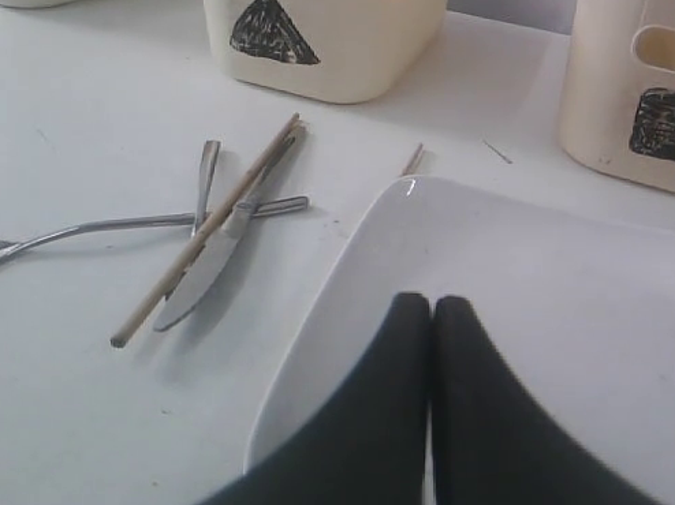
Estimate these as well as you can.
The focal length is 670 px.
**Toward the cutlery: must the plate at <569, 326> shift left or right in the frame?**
left

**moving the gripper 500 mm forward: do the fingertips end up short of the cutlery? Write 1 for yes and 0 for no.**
0

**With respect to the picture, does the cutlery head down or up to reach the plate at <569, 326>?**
down

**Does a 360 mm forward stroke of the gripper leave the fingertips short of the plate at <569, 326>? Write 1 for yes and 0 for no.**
0

